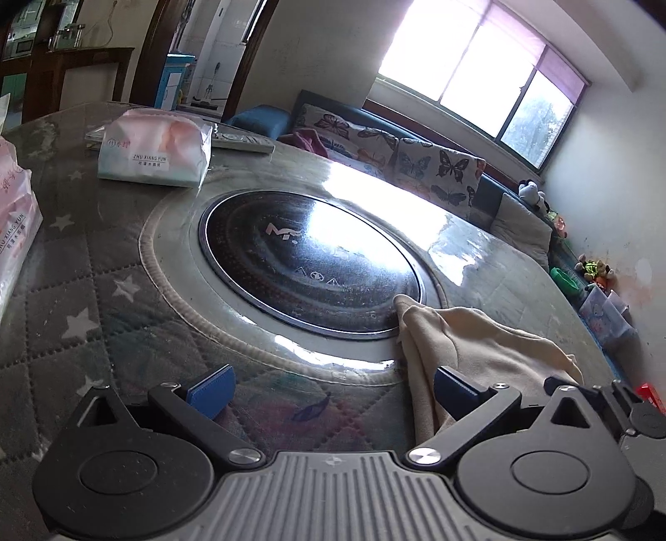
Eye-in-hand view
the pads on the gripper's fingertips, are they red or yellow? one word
Blue
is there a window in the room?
Yes, upper right
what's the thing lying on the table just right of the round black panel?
a folded beige cloth
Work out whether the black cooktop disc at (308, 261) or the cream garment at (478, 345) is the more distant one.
the black cooktop disc
